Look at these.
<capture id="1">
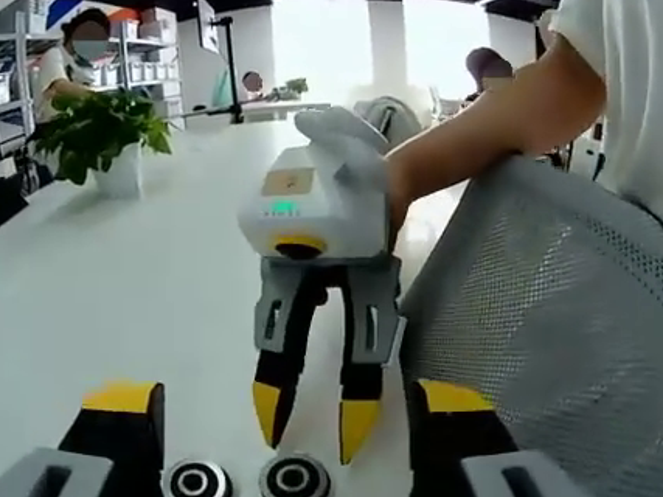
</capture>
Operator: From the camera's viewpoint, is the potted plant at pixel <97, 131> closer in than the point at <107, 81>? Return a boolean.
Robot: true
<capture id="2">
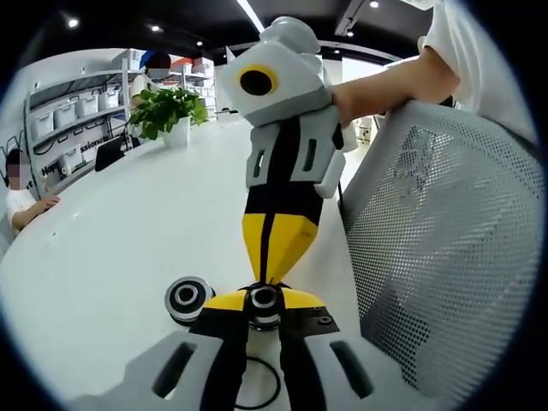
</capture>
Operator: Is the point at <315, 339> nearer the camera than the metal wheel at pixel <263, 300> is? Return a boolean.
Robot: true
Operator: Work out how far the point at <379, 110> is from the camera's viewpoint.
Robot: 0.18 meters
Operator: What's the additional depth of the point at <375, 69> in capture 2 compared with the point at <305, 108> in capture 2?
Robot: 3.54 meters
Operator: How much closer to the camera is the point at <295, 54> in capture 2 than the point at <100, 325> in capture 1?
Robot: 0.21 meters
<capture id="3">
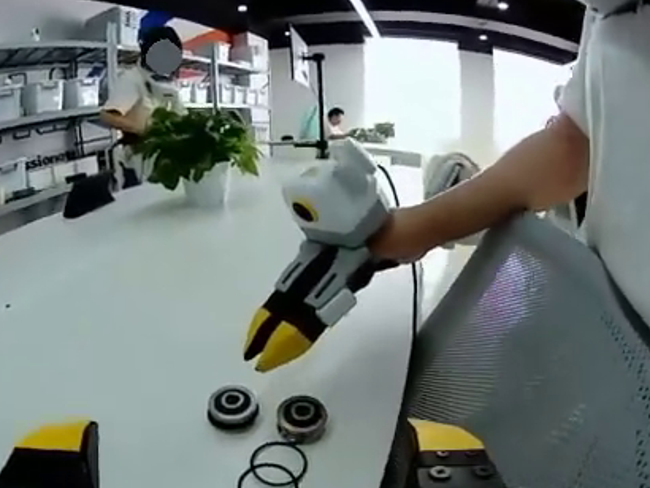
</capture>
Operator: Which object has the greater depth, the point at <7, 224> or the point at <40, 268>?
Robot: the point at <7, 224>
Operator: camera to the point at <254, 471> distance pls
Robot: 0.21 meters
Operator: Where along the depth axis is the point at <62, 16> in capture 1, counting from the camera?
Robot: 1.93 meters
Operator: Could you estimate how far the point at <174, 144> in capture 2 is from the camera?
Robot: 0.69 meters
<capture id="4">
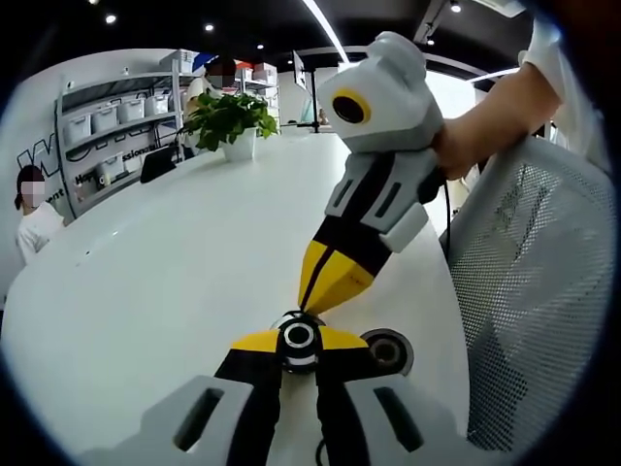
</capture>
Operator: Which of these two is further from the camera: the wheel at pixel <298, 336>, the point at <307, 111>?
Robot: the point at <307, 111>
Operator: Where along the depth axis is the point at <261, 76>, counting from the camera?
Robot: 3.36 meters
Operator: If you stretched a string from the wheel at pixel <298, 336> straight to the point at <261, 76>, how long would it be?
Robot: 4.88 meters
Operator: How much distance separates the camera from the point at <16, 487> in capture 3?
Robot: 0.04 meters
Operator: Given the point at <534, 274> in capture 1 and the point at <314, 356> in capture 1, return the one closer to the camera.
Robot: the point at <534, 274> in capture 1
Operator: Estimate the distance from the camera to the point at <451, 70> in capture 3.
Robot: 4.87 meters
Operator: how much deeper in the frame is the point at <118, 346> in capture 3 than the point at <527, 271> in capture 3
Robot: 0.07 meters
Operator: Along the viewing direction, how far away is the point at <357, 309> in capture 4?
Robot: 0.16 meters
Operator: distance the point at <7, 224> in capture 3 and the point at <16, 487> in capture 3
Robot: 2.68 meters
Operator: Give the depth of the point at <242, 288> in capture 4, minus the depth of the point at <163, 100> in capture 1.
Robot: -3.57 meters
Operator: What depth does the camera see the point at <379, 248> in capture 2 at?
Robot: 0.17 meters
